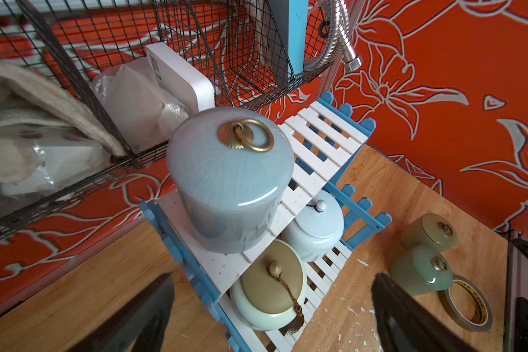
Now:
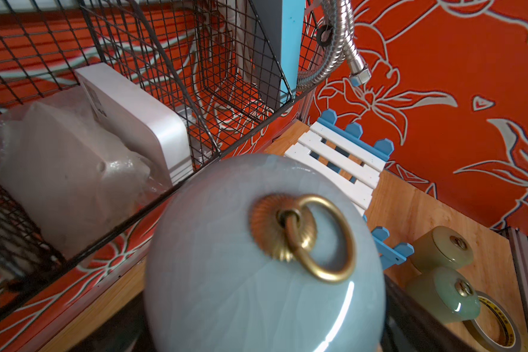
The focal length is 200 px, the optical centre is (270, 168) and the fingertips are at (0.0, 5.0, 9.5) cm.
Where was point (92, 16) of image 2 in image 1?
[159, 8]
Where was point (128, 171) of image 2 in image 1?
[177, 111]
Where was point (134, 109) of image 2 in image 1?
[181, 73]
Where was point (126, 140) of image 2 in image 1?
[175, 96]
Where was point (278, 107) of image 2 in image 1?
[283, 85]
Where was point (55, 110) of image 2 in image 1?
[134, 71]
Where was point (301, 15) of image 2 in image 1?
[305, 13]
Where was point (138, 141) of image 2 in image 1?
[183, 97]
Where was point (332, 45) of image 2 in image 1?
[328, 37]
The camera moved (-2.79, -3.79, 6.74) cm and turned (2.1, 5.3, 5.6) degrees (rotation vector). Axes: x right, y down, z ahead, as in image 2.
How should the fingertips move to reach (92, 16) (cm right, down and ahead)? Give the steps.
Same point in image 1: (159, 8)
Lens distortion: small
Corrected for the turn = (159, 8) rotated by (-2.1, -5.3, -5.6) degrees = (121, 23)
Disparity in x = 121 − 92 = 29 px
Pixels from centre = 121 − 270 = -149 px
Depth = (focal length × move right − pixels from centre × move ahead) ÷ disparity = (200 × (-2.79) − (-149) × 6.74) ÷ 29 = (-558 − (-1004.26)) ÷ 29 = 446.26 ÷ 29 = 15.4 cm
Right of the camera ≈ -13.8 cm
Down from the camera ≈ -11.0 cm
Offset = (right, down, depth) − fingertips = (-13.8, -11.0, 15.4) − (0.0, 5.0, 9.5) = (-13.8, -16.0, 5.9) cm
Between the fingers? no
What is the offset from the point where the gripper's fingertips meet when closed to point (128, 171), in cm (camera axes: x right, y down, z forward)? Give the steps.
Same point in image 1: (177, 111)
Lens distortion: small, but non-square pixels can throw off triangulation
Depth by eye ≈ 12.6 cm
Right of the camera = (x − centre x) × depth ÷ focal length = (128 − 270) × 12.6 ÷ 200 = -8.9 cm
Down from the camera = (y − centre y) × depth ÷ focal length = (171 − 168) × 12.6 ÷ 200 = 0.2 cm
Offset = (right, down, depth) − fingertips = (-8.9, 0.2, 12.6) − (0.0, 5.0, 9.5) = (-8.9, -4.8, 3.1) cm
Between the fingers? no
